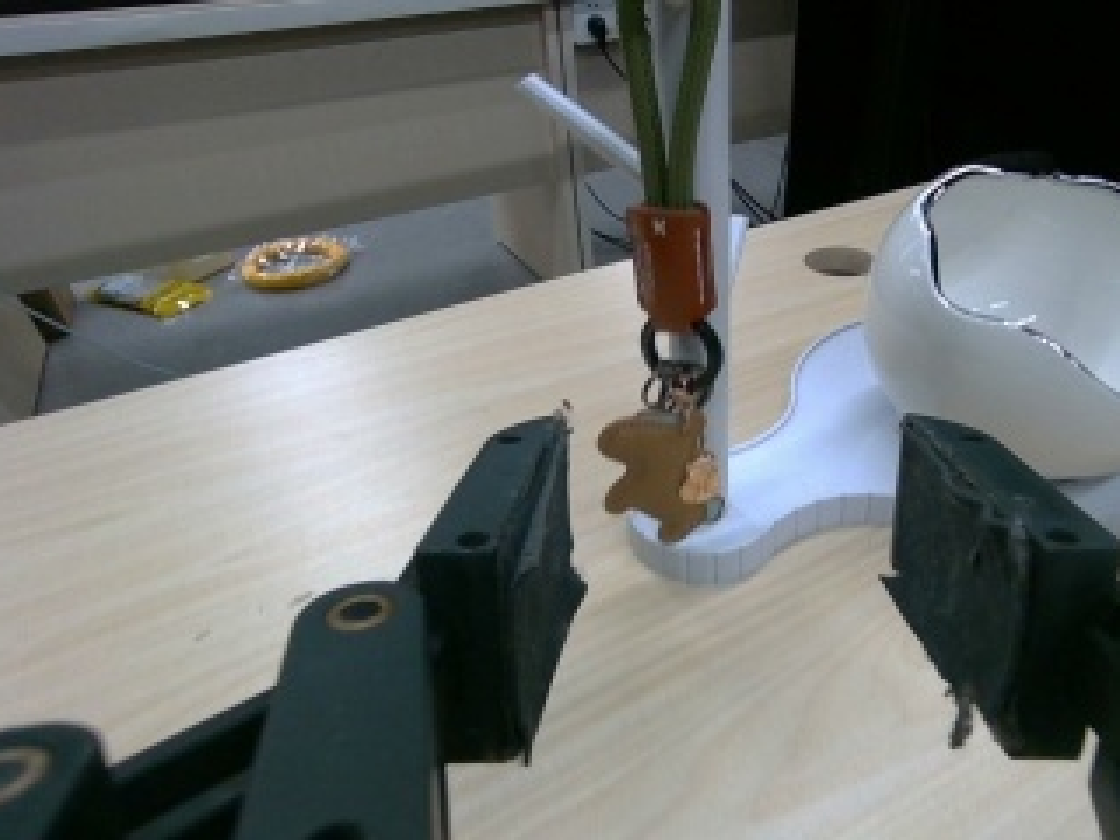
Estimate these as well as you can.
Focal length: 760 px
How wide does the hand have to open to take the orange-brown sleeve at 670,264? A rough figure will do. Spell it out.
Twenty-one millimetres

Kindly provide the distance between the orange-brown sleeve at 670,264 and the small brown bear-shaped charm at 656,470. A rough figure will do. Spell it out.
Seventy-two millimetres

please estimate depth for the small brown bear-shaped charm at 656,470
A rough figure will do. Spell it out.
Two hundred forty-nine millimetres

